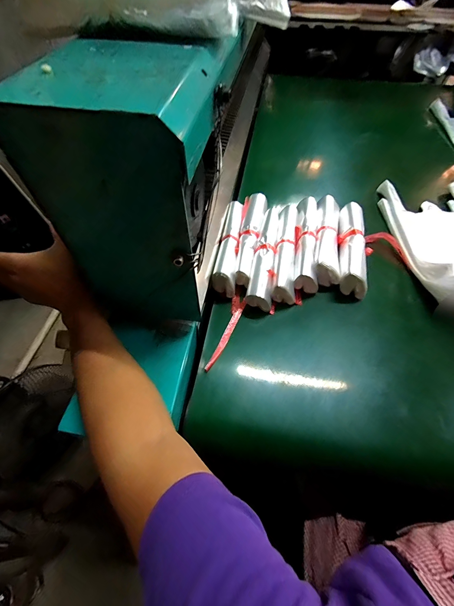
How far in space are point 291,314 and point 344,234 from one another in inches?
7.61

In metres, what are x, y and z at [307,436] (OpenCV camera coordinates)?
(0.117, 0.193, 0.388)

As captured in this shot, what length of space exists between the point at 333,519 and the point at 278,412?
0.682ft

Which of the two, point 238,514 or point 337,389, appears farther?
point 337,389

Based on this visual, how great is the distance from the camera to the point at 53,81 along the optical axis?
191 millimetres

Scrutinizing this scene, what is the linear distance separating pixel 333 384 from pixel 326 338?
80 mm

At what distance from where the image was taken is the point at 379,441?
37.4 centimetres

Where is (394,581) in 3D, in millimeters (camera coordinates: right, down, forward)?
(96, 158, 153)

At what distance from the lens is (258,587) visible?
141mm

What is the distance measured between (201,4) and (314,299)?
0.412 meters

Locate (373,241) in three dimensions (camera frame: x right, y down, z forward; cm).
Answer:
(31.8, -13.2, 58.1)

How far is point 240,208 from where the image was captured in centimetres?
55.1

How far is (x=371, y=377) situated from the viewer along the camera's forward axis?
1.388 ft

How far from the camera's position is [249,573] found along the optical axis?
147mm

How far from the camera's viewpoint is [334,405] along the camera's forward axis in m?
0.403

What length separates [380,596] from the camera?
14.1 centimetres

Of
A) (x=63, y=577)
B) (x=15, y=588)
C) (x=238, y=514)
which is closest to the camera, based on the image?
(x=238, y=514)

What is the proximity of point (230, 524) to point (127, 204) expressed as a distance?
250 mm

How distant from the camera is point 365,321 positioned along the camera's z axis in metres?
0.484

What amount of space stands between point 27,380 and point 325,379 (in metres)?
0.830

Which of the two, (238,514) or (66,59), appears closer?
(238,514)

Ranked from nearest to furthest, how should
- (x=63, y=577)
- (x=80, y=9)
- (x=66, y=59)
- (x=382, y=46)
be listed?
(x=66, y=59) → (x=80, y=9) → (x=63, y=577) → (x=382, y=46)

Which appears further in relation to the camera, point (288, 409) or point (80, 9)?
point (288, 409)
